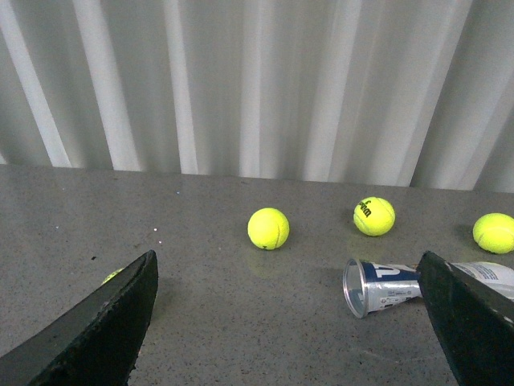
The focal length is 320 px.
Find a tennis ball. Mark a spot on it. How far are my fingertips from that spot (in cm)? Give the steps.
Where the fingertips would meet: pixel (284, 265), depth ≈ 10.2 cm
Tennis ball: pixel (268, 224), depth ≈ 49.9 cm
Forward = object depth - fingertip depth = 49.9 - 10.2 = 39.7 cm
Right of the fingertips ≈ 1.0 cm
Down from the fingertips ≈ 2.0 cm
Distance = sqrt(forward^2 + right^2 + down^2) = sqrt(39.7^2 + 1.0^2 + 2.0^2) = 39.8 cm
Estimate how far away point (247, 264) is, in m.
0.498
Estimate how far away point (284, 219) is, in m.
0.518
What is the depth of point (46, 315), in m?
0.403
